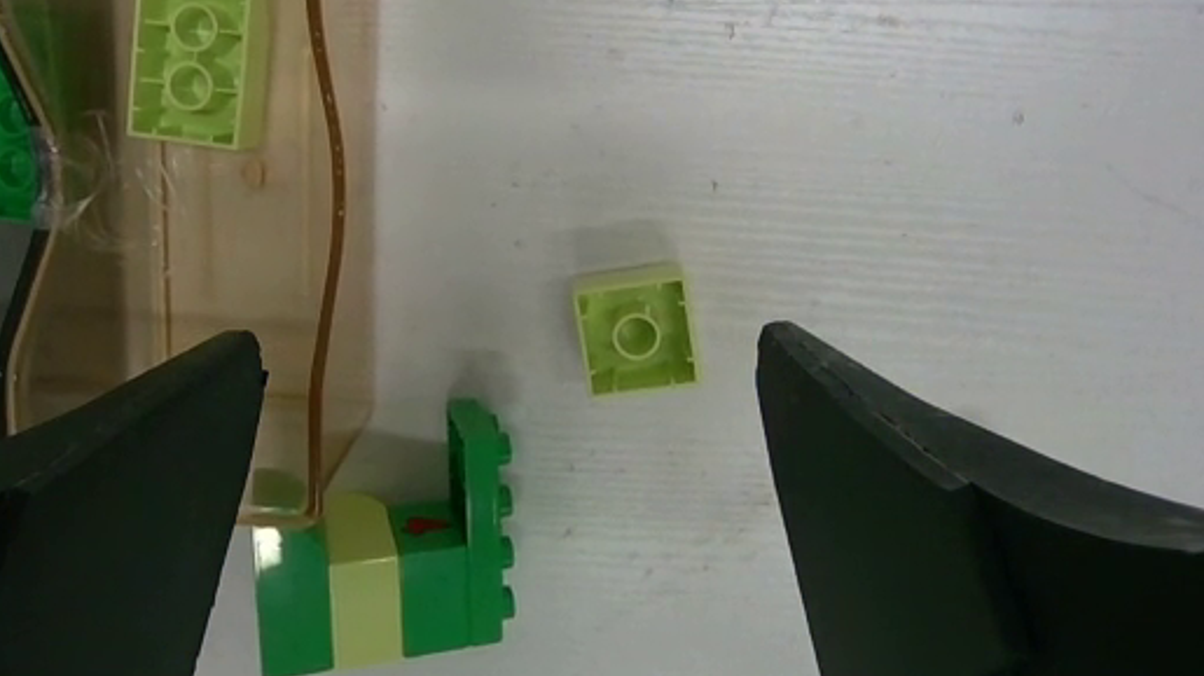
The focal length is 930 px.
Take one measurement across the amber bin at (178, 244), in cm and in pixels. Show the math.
True span ≈ 8.8 cm
Opposite edges: (43, 184), (370, 184)
Span in pixels = 370 - 43 = 327 px
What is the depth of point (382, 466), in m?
0.29
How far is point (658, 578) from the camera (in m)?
0.29
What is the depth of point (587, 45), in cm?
26.5
